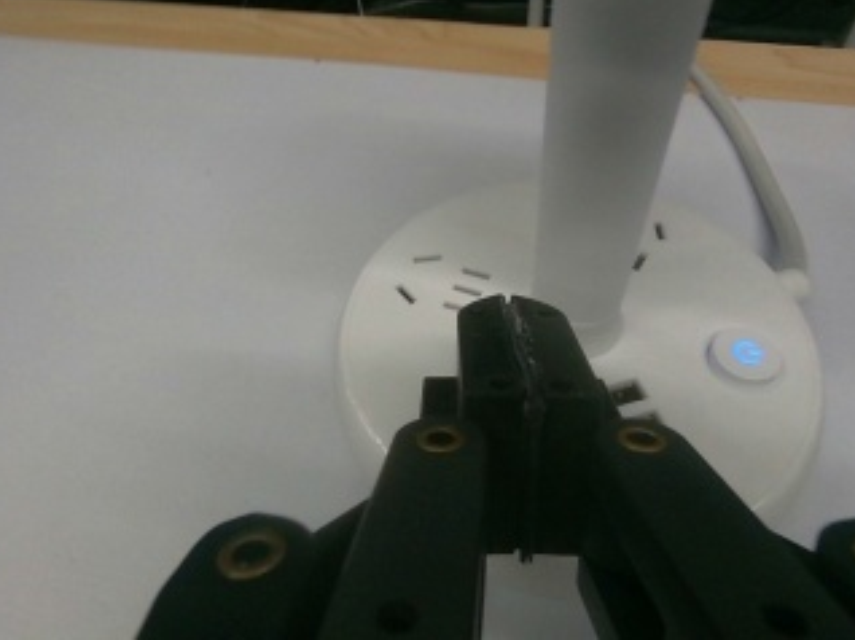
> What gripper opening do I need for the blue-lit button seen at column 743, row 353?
1.6 cm
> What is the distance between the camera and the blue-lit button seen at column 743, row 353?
13.5 cm
